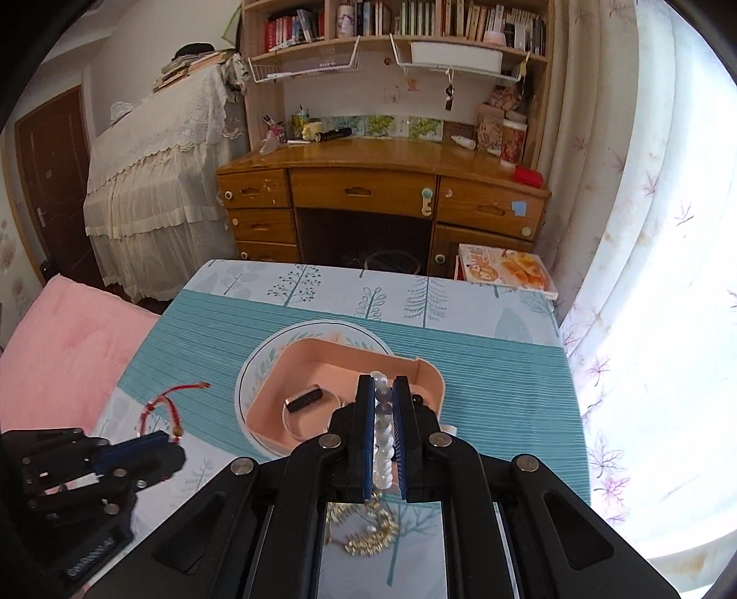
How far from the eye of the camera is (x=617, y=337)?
1.163 feet

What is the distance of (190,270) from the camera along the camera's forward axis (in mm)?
1128

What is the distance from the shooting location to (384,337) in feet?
1.245

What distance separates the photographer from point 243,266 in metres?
0.499

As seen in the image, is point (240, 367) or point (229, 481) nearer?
point (229, 481)

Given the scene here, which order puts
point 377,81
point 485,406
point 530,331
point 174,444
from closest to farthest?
1. point 174,444
2. point 485,406
3. point 530,331
4. point 377,81

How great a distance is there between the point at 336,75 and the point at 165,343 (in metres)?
1.300

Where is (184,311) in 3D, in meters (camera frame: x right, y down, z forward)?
(-0.348, -0.009, 0.415)

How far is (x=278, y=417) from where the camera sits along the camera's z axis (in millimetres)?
280

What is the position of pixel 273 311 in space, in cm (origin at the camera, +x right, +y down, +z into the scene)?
(-16.2, -0.8, 41.3)

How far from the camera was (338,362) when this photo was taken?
1.046 ft

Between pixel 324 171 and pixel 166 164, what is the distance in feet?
2.482

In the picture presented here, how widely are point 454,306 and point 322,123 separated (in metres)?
1.122

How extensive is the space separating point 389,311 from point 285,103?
1.338 metres

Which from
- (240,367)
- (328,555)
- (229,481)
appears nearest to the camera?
(229,481)

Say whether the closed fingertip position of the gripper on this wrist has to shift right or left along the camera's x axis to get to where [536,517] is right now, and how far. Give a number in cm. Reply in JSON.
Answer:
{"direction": "right", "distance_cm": 3.5}

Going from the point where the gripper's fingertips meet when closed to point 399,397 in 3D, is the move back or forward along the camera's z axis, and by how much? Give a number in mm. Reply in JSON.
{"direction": "back", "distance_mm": 25}

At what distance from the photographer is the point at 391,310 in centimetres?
41.4

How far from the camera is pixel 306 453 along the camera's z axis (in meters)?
0.072

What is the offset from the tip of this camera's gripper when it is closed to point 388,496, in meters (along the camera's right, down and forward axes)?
(0.008, 0.139, 0.107)

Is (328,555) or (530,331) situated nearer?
(328,555)

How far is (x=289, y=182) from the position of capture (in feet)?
2.763

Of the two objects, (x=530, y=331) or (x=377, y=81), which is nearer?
(x=530, y=331)

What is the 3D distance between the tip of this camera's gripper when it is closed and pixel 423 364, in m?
0.163

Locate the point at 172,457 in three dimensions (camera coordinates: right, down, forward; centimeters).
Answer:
(-12.3, 8.3, 11.9)

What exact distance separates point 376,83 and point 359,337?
3.965 feet

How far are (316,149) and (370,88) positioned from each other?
1.442 ft
